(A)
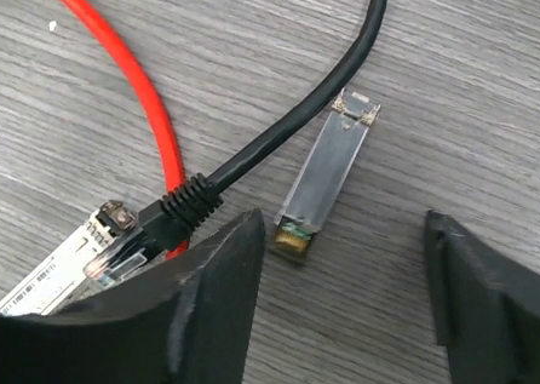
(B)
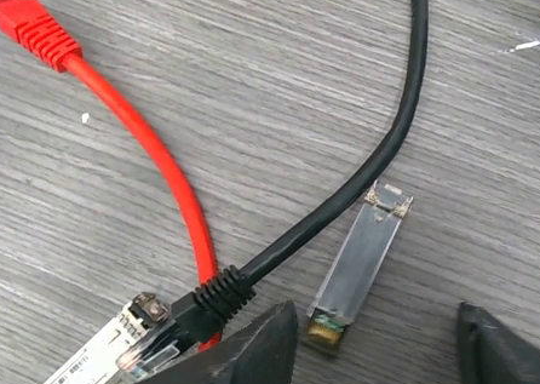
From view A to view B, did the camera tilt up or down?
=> Up.
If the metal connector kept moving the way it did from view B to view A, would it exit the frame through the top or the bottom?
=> The top.
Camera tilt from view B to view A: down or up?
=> Down.
